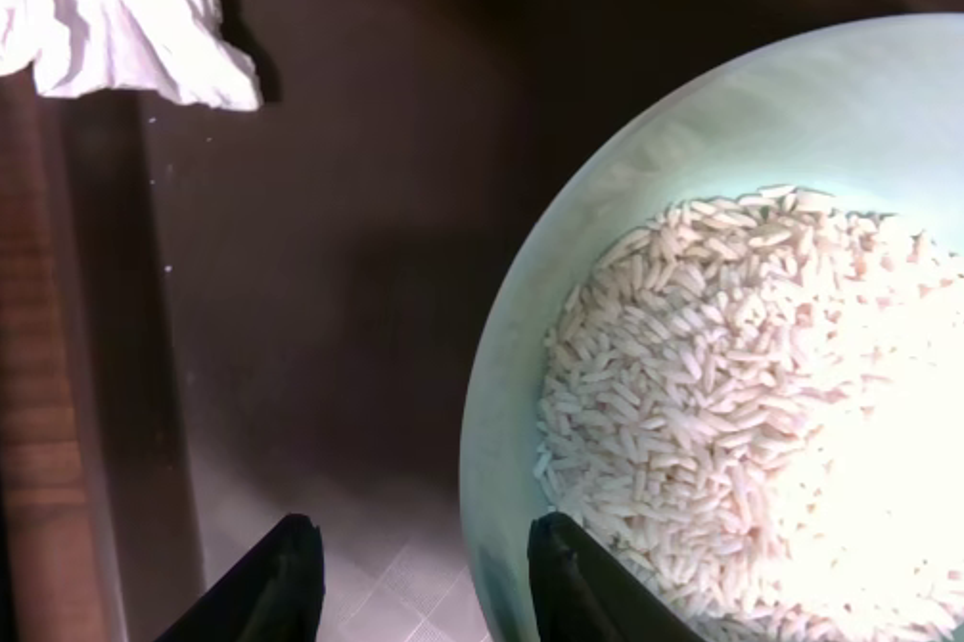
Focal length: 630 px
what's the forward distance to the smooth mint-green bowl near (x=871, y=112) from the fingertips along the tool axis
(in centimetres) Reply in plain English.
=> The smooth mint-green bowl is 3.4 centimeters ahead.
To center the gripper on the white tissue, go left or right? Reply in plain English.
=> The white tissue? left.
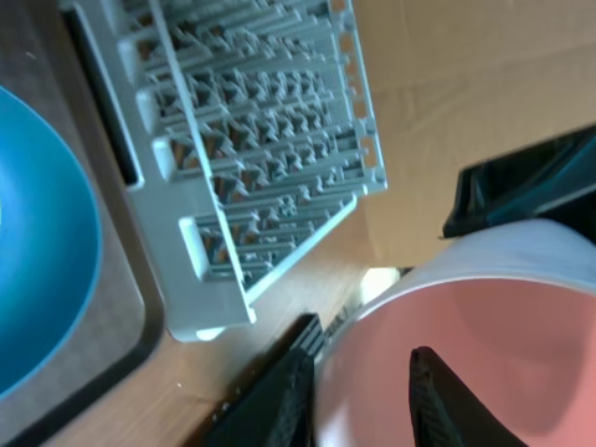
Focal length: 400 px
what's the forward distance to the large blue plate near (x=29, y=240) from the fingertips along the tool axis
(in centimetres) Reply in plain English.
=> The large blue plate is 18.1 centimeters ahead.
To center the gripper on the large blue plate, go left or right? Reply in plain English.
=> The large blue plate? left.
